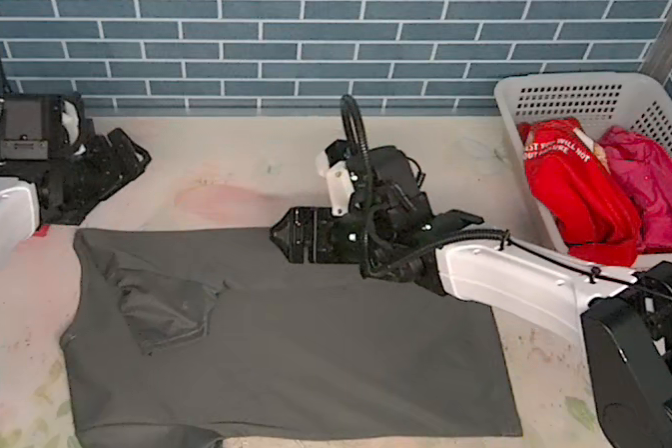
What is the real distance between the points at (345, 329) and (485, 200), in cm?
34.0
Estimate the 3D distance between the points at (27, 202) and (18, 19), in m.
0.53
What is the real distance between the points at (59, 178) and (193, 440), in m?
0.35
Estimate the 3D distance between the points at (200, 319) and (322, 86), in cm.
46.4
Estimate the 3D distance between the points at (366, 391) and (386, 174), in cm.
33.0
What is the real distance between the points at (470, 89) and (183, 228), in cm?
54.0
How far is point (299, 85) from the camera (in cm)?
123.1
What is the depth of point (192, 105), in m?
1.27
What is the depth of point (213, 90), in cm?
124.4
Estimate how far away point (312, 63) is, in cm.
119.0
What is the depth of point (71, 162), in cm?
85.0
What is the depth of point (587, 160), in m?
0.99
